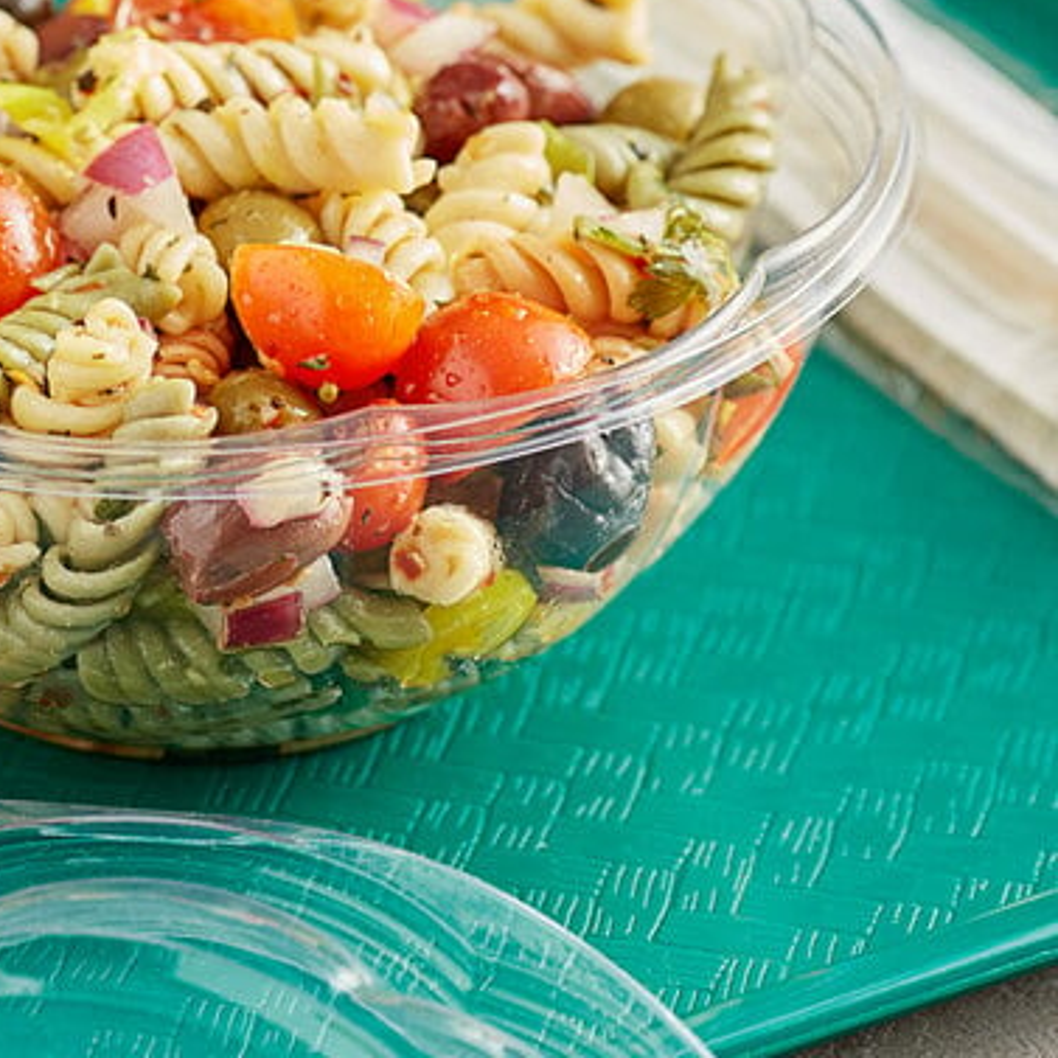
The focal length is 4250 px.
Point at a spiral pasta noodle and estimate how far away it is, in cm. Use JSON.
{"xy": [239, 71], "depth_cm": 54.5}
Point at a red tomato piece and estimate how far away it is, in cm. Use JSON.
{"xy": [492, 352], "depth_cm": 49.7}
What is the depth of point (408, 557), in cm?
48.6
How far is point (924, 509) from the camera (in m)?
0.582
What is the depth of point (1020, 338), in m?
0.603
